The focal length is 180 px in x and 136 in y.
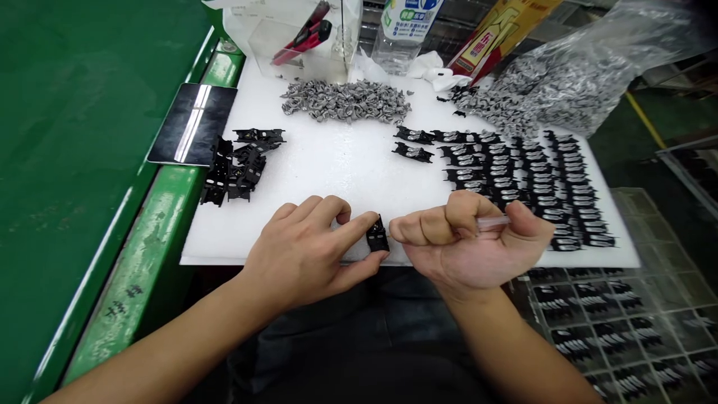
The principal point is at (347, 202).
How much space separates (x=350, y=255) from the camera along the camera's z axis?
202 mm

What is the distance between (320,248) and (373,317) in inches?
10.18

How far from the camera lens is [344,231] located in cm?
15.7

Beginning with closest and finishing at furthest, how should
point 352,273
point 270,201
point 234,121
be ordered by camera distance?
point 352,273
point 270,201
point 234,121

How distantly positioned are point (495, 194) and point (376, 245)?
19.1 cm

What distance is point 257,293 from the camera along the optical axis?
0.145 m

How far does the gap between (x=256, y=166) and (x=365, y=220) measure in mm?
148

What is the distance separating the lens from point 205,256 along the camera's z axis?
19.6cm

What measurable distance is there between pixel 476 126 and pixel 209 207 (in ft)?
1.312

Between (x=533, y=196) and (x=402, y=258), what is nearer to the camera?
(x=402, y=258)

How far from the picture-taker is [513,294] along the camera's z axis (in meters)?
0.396

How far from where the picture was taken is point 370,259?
0.592 ft

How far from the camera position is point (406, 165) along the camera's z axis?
0.813 feet

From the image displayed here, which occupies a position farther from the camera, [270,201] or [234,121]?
[234,121]

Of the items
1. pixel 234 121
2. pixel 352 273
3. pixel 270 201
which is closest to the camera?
pixel 352 273

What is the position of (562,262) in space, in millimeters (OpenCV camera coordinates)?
(280, 104, 233)

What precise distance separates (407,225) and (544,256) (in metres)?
0.225

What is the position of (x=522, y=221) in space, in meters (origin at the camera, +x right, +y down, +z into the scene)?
(0.117, 0.016, 0.120)

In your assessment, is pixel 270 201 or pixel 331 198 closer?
pixel 331 198

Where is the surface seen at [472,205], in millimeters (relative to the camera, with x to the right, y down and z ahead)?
(93, 2, 134)

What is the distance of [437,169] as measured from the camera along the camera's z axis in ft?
0.819

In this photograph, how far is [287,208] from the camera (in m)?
0.182

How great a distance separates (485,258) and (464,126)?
0.878 feet
